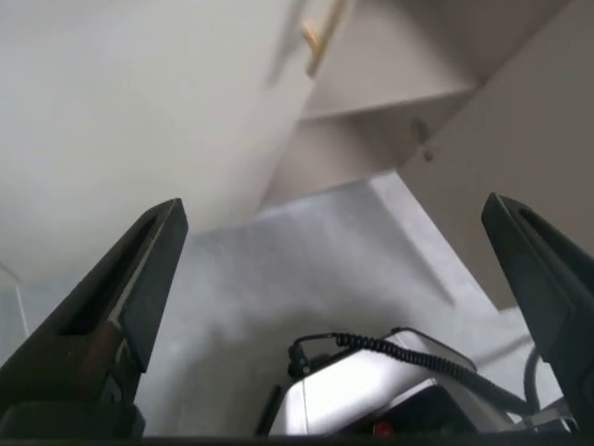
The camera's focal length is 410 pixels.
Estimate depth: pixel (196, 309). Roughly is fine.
around 0.81 m
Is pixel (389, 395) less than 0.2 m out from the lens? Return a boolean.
false
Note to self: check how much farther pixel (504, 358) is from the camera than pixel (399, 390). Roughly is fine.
around 0.37 m
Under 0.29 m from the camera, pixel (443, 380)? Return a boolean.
false
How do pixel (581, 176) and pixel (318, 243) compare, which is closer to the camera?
pixel (581, 176)
